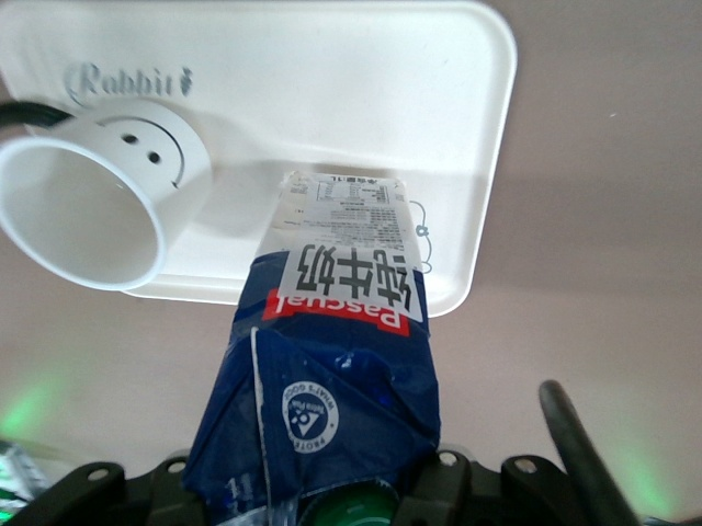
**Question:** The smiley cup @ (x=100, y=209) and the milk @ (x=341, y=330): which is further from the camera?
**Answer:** The smiley cup.

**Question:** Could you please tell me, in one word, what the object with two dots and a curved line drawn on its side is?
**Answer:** Mug

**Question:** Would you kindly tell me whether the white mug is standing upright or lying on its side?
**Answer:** The white mug is lying on its side.

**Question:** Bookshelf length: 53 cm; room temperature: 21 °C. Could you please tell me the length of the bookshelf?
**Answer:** 53 cm

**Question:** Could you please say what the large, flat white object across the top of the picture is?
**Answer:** It is a white tray with rounded corners.

